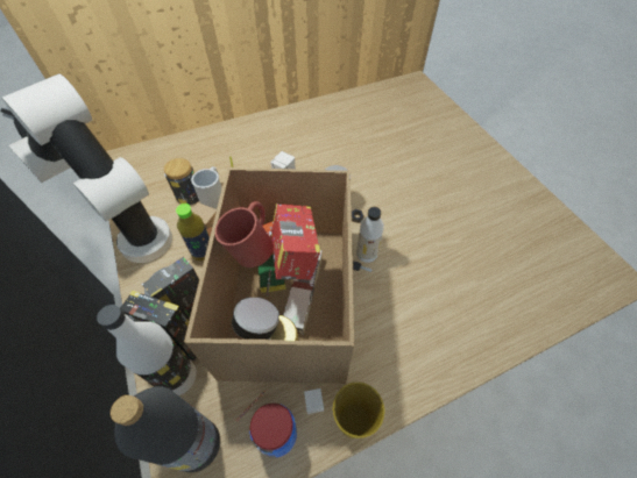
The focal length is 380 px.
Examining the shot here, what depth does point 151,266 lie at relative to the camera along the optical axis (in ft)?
3.01

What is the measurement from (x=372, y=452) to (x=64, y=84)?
54.69 inches

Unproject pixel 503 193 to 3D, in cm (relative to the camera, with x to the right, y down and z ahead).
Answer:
(52.7, -12.9, 105.4)

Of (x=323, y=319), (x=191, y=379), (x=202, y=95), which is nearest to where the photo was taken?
(x=191, y=379)

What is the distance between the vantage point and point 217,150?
115.7 cm

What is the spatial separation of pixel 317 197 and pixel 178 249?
376 mm

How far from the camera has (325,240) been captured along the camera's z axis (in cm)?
95.9

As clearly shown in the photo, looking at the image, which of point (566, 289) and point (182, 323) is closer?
point (182, 323)

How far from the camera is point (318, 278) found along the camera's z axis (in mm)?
894

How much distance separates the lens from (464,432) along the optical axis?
4.505 feet

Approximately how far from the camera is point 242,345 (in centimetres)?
59.1

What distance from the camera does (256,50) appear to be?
1.10 metres

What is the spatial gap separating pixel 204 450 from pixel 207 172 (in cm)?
64.3

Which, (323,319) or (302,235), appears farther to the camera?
(323,319)

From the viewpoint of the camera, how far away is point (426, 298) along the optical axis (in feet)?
2.84

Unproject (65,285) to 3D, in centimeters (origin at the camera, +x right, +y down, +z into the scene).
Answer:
(-83.3, 15.4, 127.0)

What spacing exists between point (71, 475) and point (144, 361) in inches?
23.69

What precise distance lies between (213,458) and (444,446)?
992mm

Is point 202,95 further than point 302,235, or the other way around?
point 202,95

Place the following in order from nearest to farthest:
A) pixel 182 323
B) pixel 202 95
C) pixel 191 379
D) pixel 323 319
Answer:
pixel 182 323 < pixel 191 379 < pixel 323 319 < pixel 202 95

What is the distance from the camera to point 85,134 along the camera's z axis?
0.74m

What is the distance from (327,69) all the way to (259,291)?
799 mm

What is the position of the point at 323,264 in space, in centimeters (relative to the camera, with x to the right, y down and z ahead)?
(1.2, 6.2, 91.7)
